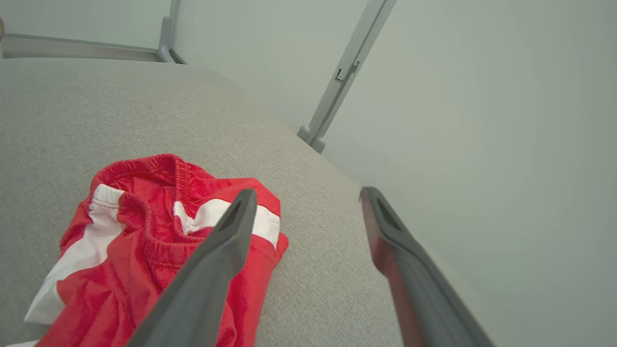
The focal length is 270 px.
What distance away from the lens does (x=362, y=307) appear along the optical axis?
0.890 ft

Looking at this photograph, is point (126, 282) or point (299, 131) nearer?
point (126, 282)

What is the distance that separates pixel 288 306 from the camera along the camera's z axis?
0.240 meters

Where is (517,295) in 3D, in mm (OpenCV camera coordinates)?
(470, 274, 597)

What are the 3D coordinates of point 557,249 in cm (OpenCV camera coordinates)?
(50.6, 15.4, 53.8)

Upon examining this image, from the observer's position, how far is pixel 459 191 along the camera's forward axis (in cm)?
63.6

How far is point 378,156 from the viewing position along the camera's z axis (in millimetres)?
749

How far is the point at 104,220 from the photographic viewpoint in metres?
0.220

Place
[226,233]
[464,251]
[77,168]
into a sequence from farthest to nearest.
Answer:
[464,251]
[77,168]
[226,233]

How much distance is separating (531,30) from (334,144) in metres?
0.511

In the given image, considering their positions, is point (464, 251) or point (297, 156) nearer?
point (297, 156)

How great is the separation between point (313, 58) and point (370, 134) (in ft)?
0.954

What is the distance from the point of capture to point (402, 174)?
0.714m

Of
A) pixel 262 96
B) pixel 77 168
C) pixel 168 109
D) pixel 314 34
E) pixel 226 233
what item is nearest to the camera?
pixel 226 233

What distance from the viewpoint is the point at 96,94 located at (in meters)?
0.367

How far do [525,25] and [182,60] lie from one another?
1293 millimetres

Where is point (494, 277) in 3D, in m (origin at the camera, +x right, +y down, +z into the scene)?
(0.432, 0.243, 0.622)

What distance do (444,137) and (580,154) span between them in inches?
9.47

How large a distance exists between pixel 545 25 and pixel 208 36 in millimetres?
1089

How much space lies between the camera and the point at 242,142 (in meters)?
0.409

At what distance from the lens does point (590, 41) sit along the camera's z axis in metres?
0.456

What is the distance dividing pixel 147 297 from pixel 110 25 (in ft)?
4.391

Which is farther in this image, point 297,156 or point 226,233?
point 297,156
